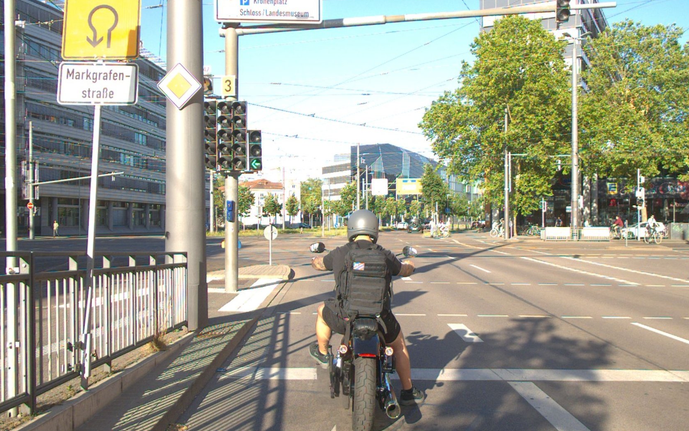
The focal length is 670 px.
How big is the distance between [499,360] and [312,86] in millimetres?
15865

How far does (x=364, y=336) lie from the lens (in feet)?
15.4

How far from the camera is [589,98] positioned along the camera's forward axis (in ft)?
207

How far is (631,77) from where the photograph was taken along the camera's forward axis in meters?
63.2

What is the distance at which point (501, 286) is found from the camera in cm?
1616

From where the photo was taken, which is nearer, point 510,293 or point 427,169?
point 510,293

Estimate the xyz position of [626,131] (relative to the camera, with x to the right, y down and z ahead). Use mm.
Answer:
(25624, -7250, 60257)

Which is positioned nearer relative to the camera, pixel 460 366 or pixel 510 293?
pixel 460 366

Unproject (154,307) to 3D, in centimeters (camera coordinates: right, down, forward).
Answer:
(-194, 89, 683)

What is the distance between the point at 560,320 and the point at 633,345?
6.54 feet

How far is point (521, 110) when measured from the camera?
60152 mm

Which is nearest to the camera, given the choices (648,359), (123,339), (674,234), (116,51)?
(116,51)

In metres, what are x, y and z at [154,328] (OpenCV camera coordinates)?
(-1.94, 1.10, 6.81)

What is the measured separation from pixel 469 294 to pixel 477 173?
51.3 m

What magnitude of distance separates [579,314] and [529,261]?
13.9 m

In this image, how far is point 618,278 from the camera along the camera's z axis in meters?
18.5

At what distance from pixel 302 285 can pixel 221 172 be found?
3.29 m

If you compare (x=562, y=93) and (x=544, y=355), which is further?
(x=562, y=93)

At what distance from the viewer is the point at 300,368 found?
1425 centimetres

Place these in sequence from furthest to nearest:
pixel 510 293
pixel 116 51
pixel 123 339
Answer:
pixel 510 293 → pixel 123 339 → pixel 116 51

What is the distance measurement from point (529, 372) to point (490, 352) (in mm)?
991

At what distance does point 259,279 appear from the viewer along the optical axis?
16779mm

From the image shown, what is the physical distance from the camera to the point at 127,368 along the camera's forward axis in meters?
5.62
